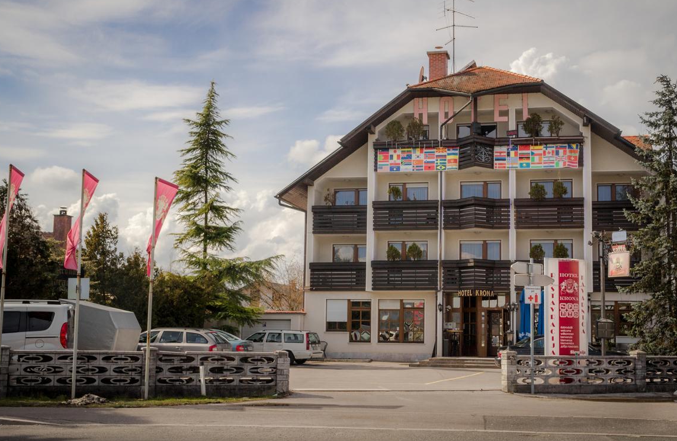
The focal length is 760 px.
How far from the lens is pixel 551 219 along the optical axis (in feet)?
125

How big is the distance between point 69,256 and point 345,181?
27.1 metres

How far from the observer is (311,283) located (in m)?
40.4

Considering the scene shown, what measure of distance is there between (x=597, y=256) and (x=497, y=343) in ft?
22.0

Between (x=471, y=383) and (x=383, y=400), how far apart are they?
694 cm

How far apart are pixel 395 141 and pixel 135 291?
53.0 ft

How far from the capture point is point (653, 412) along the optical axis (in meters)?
14.6

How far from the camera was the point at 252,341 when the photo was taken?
32416mm

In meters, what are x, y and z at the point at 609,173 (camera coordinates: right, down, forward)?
(13.95, -2.42, 38.67)

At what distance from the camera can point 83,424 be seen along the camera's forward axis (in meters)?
12.1

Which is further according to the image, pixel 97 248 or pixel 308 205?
pixel 308 205

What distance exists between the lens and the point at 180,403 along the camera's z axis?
15445mm

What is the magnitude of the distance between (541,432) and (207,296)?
25209 mm

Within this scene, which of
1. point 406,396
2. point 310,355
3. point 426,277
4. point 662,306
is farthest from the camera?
point 426,277

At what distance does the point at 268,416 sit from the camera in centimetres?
1333

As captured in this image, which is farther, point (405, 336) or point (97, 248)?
point (405, 336)

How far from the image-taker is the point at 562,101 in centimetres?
3819

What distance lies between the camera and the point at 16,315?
18521mm

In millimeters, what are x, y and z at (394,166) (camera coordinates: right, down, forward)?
(2944, -2863, 39929)

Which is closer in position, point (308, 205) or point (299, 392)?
point (299, 392)

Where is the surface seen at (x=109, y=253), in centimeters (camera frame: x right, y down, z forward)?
(-938, 135, 3109)

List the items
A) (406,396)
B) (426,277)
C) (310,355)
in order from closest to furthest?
(406,396) < (310,355) < (426,277)

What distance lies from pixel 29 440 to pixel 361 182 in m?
32.6
